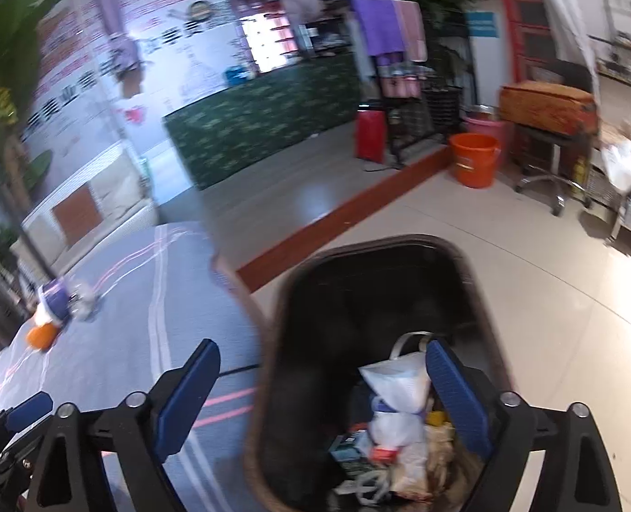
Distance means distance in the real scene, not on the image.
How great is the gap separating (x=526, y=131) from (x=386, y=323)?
4.280 feet

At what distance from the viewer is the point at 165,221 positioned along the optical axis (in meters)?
2.046

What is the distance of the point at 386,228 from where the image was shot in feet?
4.381

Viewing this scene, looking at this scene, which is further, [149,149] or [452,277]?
[149,149]

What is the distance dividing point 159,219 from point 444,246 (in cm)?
158.1

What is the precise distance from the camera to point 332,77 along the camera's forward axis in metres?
2.333

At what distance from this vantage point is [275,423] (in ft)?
0.677

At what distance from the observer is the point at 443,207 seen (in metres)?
1.328

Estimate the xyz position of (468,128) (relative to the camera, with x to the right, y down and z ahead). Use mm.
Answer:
(955, -824, 1473)

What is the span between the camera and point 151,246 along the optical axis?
1.403 ft

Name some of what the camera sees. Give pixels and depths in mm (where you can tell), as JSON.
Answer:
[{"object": "white bag", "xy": [399, 382], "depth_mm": 388}, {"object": "orange", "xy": [40, 336]}, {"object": "black trash bin", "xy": [415, 250], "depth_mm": 311}]

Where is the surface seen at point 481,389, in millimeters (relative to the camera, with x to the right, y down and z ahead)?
(51, 41, 70)

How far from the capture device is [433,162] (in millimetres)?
1554

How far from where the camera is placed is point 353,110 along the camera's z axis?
257.1cm

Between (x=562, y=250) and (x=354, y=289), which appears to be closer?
(x=354, y=289)

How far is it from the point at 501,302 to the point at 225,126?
2.266 m

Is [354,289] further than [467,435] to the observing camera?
Yes

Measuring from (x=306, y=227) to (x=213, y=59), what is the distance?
2157 millimetres
